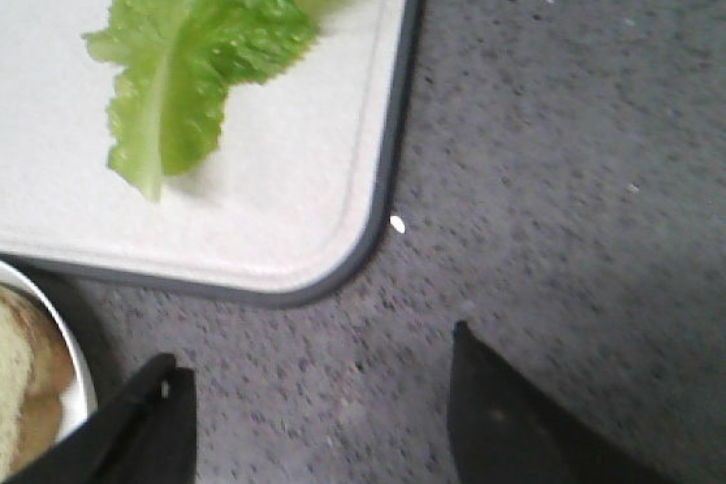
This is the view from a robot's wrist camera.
Judging by the camera image, is 'the gripper is not to the right of the lettuce' false or true? False
Does dragging the lettuce rightward take it away from the middle of the image? No
